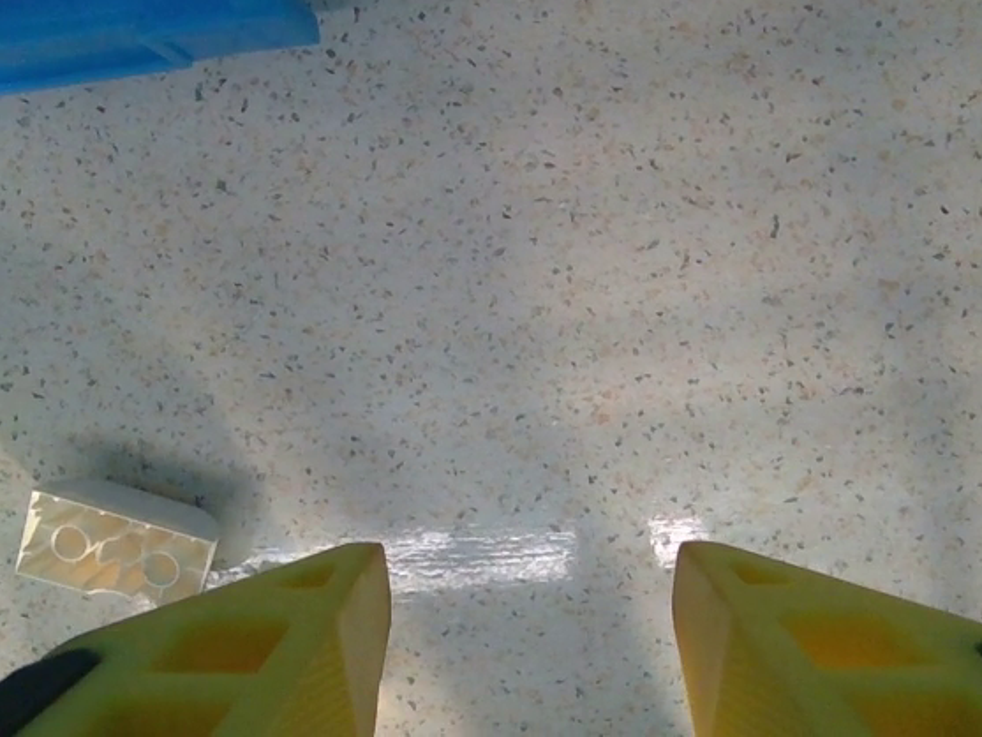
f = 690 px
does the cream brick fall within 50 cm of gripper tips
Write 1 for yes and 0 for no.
1
